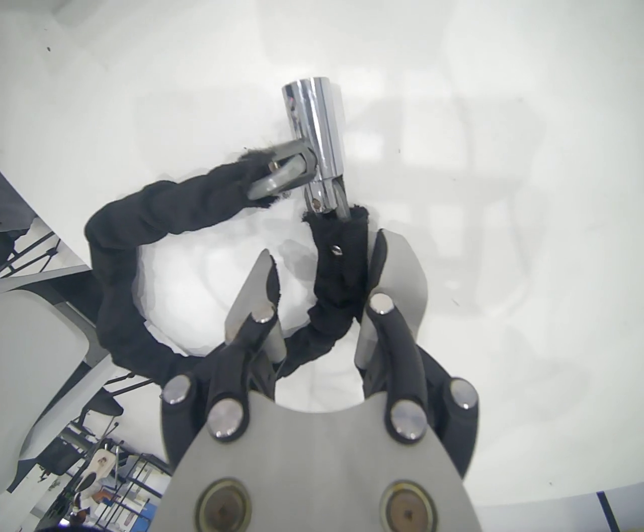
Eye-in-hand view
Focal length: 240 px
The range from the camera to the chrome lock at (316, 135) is 90 millimetres.
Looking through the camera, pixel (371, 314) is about 81 millimetres away.
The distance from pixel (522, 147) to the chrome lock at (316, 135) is 80 millimetres.
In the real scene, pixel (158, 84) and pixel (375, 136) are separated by 102 millimetres, point to point.
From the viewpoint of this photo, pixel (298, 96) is 84 millimetres away.
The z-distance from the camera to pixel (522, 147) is 89 millimetres.
